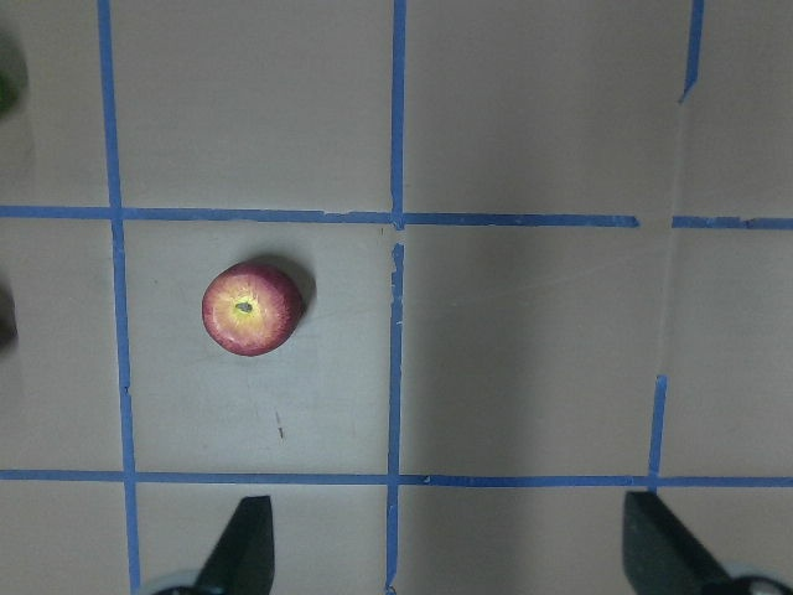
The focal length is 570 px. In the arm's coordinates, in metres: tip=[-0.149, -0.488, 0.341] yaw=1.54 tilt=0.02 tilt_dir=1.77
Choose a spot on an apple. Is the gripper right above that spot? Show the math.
Apple: pixel (252, 306)
Where the gripper would land: (409, 322)
Offset right in the image ≈ -0.121 m
Offset up in the image ≈ 0.025 m
Image right, in the arm's axes = (cos(yaw), sin(yaw)) = (cos(1.54), sin(1.54)) = (0.031, 1.000)
Image up, in the arm's axes = (-sin(yaw), cos(yaw)) = (-1.000, 0.031)
Move = offset right × image right + offset up × image up = -0.121 × (0.031, 1.000) + 0.025 × (-1.000, 0.031) = (-0.029, -0.120) m
Target = tip + move = (-0.149, -0.488) + (-0.029, -0.120) = (-0.178, -0.608) m
Length of the move = √((-0.029)² + (-0.120)²) = 0.123 m
Lined up (within 0.02 m)? 0.123 ≥ 0.02, so no
